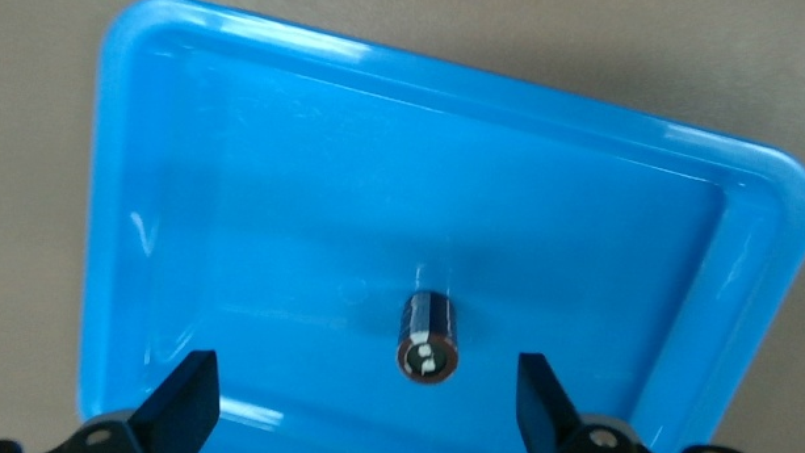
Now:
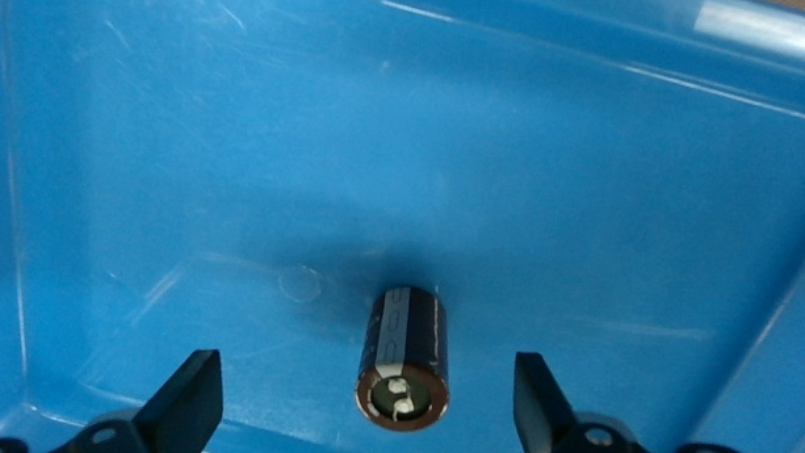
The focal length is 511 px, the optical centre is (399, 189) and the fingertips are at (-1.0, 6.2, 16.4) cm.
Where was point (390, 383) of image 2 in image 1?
[419, 349]
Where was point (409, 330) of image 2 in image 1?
[431, 315]
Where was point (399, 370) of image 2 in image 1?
[426, 338]
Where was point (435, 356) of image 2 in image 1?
[449, 331]
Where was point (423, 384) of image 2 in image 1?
[441, 349]
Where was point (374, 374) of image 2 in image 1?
[409, 342]
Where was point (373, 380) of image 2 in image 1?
[408, 346]
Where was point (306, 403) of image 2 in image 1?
[353, 383]
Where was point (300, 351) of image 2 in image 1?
[350, 341]
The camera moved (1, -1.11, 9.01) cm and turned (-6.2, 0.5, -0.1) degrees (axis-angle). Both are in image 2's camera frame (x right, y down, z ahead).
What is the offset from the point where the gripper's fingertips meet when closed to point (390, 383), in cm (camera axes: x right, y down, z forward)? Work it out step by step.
In image 1: (419, 349)
Lens distortion: small
Corrected for the turn = (419, 349) rotated by (6.2, -0.5, 0.1) degrees = (414, 290)
Shift in y = 290 − 383 = -93 px
Pixels from centre = 290 − 189 = 101 px
Depth = (focal length × move down − pixels from centre × move ahead) / shift = (511 × (-1.11) − 101 × 9.01) / (-93) = (-567.21 − 910.01) / (-93) = -1477.22 / (-93) = 15.9 cm
Right of the camera = (x − centre x) × depth / focal length = (390 − 399) × 15.9 / 511 = -0.3 cm
Down from the camera = (y − centre y) × depth / focal length = (383 − 189) × 15.9 / 511 = 6.0 cm
From the fingertips = (right, down, depth) − fingertips = (-0.3, 6.0, 15.9) − (-1.0, 6.2, 16.4) = (0.7, -0.2, -0.5) cm
Between the fingers? yes
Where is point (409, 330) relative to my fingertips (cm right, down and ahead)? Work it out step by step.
In image 1: (431, 315)
Lens distortion: small
Corrected for the turn = (431, 315) rotated by (6.2, -0.5, 0.1) degrees = (426, 258)
Shift in y = 258 − 330 = -72 px
Pixels from centre = 258 − 189 = 69 px
Depth = (focal length × move down − pixels from centre × move ahead) / shift = (511 × (-1.11) − 69 × 9.01) / (-72) = (-567.21 − 621.69) / (-72) = -1188.9 / (-72) = 16.5 cm
Right of the camera = (x − centre x) × depth / focal length = (409 − 399) × 16.5 / 511 = 0.3 cm
Down from the camera = (y − centre y) × depth / focal length = (330 − 189) × 16.5 / 511 = 4.6 cm
From the fingertips = (right, down, depth) − fingertips = (0.3, 4.6, 16.5) − (-1.0, 6.2, 16.4) = (1.3, -1.6, 0.1) cm
Between the fingers? maybe
